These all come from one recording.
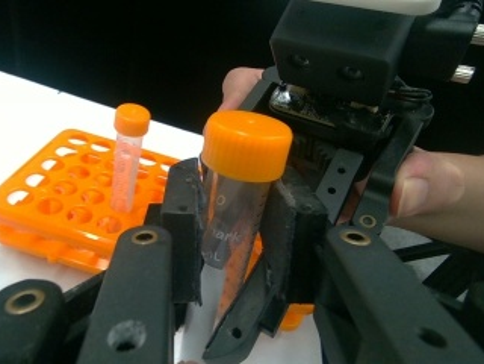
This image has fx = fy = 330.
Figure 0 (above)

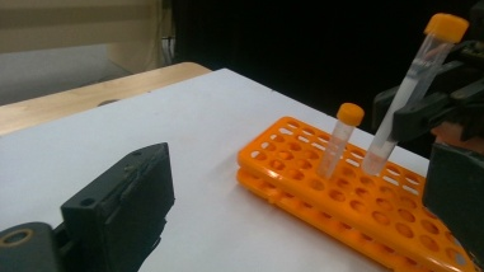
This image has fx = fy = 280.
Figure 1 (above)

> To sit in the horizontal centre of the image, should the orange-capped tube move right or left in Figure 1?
Left.
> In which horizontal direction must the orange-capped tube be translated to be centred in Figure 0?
Right.
